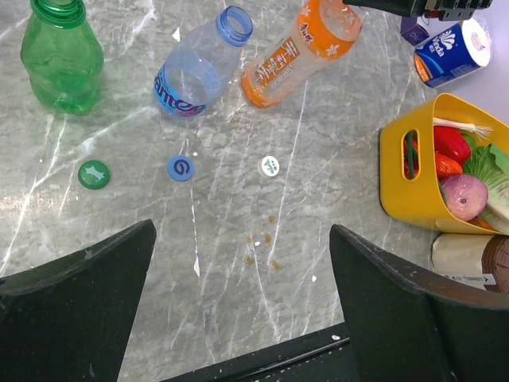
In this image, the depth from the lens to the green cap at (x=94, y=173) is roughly 324 millimetres.
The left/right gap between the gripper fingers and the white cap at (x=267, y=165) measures 23 millimetres to the right.
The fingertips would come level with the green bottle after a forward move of 146 millimetres.
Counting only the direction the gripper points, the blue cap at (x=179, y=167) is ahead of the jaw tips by 179 millimetres.
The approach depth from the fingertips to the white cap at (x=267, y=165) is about 227 millimetres.
